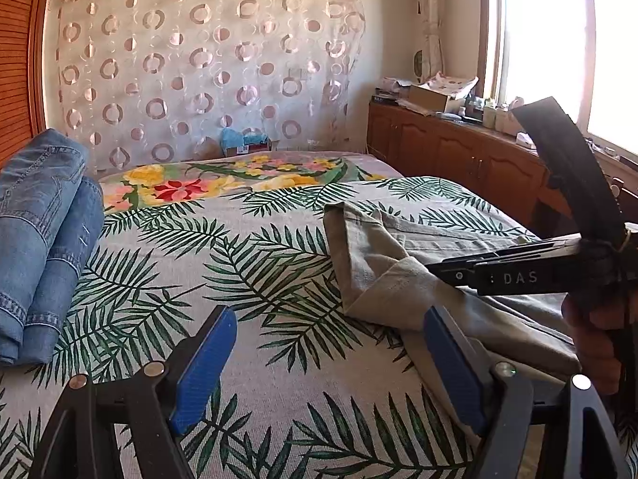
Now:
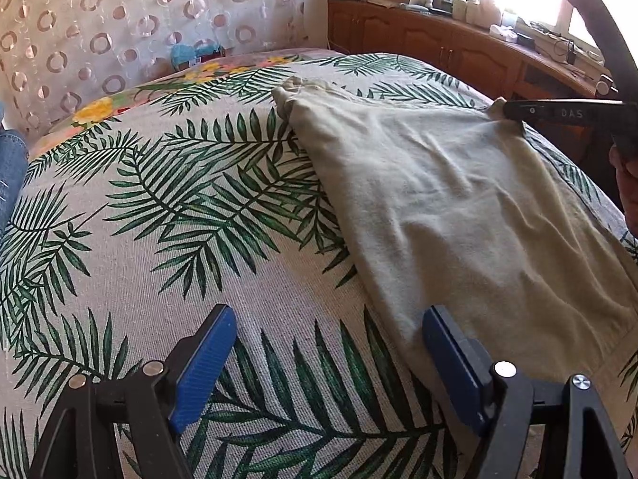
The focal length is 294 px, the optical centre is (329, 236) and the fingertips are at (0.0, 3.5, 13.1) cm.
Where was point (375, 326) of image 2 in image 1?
[429, 397]
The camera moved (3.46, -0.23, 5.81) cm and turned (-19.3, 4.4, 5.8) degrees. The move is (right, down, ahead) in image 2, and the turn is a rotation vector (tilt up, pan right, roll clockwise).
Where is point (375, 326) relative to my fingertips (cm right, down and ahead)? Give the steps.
Same point in image 1: (429, 397)
Lens distortion: too large to triangulate
Depth ≈ 11.8 cm
Right of the camera = (x - centre x) * depth / focal length = (375 - 329) * 11.8 / 294 = 1.8 cm
Down from the camera = (y - centre y) * depth / focal length = (326 - 236) * 11.8 / 294 = 3.6 cm
From the fingertips = (right, down, depth) - fingertips = (1.8, 3.6, 11.8) - (0.0, 3.5, 13.1) = (1.8, 0.1, -1.3) cm
Would closing now pinch that exact spot? yes
